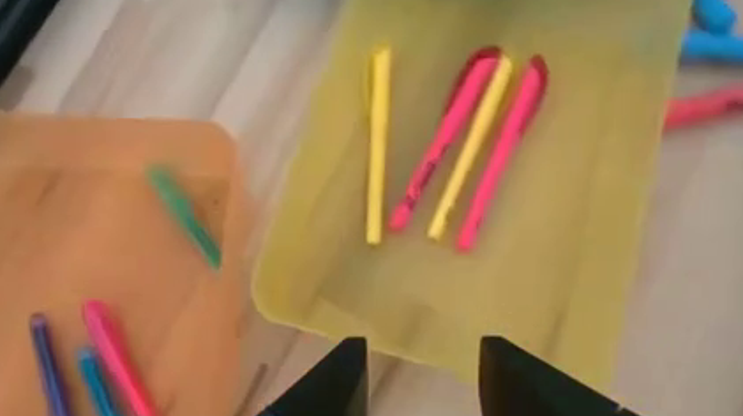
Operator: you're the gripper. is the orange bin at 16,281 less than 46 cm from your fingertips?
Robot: yes
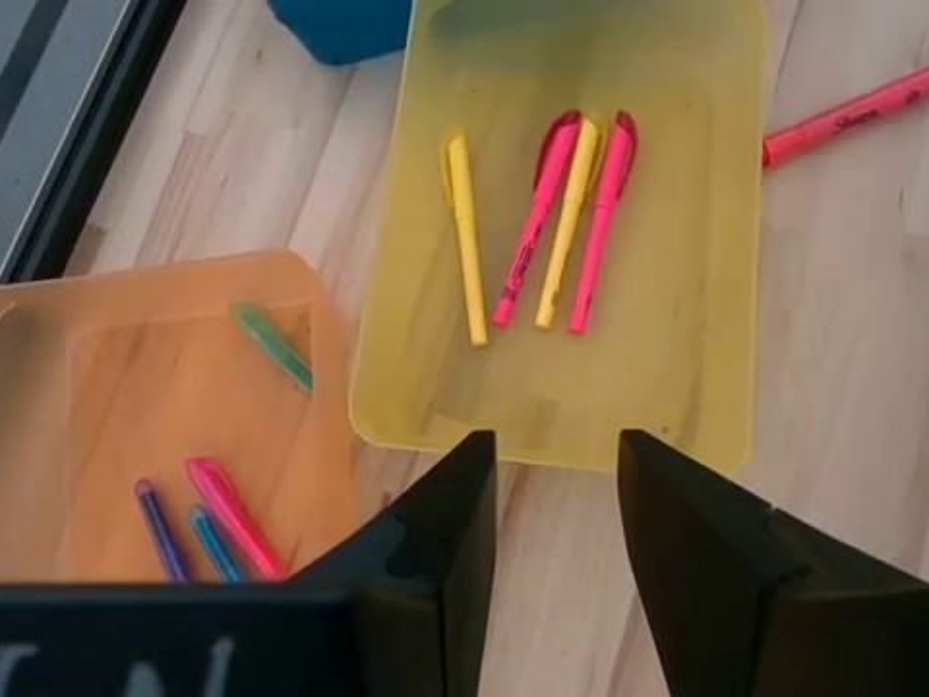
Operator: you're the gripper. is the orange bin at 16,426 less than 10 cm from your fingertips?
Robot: no
